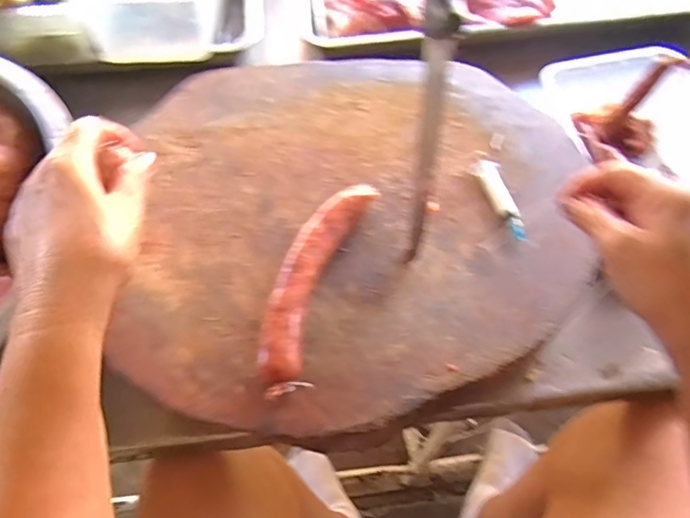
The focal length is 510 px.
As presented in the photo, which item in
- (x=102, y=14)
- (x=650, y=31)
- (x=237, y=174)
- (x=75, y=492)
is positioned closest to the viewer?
(x=75, y=492)

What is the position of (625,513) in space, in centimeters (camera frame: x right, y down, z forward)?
(24.4, 22.1, 44.4)

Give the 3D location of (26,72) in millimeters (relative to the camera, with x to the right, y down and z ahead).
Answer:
(-317, -185, 507)

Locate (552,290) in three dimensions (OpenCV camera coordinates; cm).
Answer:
(17.1, 2.6, 42.2)

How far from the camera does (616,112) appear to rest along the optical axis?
1.932 ft

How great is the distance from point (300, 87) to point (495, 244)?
10.56 inches

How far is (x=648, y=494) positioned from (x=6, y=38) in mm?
799

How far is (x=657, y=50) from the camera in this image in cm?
55.9

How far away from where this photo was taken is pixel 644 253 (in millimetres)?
304

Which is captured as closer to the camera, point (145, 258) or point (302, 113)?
point (145, 258)

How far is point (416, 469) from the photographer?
0.886m

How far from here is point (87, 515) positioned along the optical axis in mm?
260

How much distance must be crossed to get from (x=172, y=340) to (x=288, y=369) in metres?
0.097

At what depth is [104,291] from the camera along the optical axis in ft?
0.894

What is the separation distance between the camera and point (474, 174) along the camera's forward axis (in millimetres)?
466

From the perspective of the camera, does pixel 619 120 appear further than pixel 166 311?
Yes

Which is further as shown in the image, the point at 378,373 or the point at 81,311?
the point at 378,373

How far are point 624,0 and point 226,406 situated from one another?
95.6cm

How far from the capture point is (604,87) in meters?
0.579

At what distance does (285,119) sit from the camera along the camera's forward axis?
517 mm

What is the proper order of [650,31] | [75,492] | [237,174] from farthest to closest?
[650,31], [237,174], [75,492]

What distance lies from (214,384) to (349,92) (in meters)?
0.323

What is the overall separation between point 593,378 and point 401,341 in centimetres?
21.1
